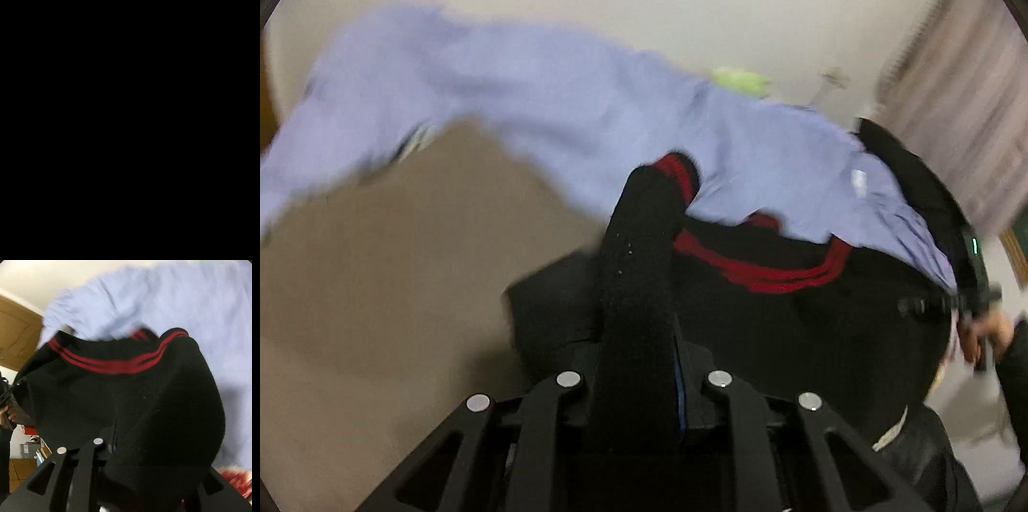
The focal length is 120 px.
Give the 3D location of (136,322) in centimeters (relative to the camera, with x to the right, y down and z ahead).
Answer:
(3.2, -19.4, 32.8)

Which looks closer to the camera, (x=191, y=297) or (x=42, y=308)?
(x=191, y=297)

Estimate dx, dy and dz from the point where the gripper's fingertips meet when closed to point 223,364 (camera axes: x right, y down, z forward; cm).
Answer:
(19.8, -8.5, 5.1)

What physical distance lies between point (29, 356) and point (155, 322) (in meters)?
1.729

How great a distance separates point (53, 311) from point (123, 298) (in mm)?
709

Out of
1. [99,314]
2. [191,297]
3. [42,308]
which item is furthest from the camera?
[42,308]

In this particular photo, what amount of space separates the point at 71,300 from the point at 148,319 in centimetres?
60.7

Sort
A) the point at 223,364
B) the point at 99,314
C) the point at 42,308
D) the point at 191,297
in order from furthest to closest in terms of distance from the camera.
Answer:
the point at 42,308 → the point at 99,314 → the point at 191,297 → the point at 223,364

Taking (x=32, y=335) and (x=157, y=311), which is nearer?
(x=157, y=311)

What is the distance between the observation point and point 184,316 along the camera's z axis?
0.250 m

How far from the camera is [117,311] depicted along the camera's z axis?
0.392 m

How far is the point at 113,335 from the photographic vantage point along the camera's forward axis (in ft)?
1.158

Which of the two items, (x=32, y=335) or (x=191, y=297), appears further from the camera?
(x=32, y=335)

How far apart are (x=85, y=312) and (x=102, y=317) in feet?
0.410

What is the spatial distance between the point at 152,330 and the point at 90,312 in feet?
1.052

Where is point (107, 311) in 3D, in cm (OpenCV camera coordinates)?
(-7.4, -30.0, 40.7)

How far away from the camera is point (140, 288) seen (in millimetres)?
346

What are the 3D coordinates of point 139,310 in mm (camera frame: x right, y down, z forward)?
(45, -251, 336)

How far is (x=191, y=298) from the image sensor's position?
0.238m

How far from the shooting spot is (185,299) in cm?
25.2

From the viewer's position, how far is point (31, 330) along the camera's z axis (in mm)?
1144

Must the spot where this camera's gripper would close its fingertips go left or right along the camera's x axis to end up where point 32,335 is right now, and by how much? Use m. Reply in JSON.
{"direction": "left", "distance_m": 1.322}

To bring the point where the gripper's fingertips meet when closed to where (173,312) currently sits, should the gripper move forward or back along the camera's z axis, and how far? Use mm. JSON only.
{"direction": "forward", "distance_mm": 145}

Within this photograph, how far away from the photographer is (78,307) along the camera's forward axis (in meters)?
0.491

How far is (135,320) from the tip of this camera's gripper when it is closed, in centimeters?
32.0

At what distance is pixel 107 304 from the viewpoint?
40.8 cm

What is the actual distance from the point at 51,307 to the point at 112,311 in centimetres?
74.3
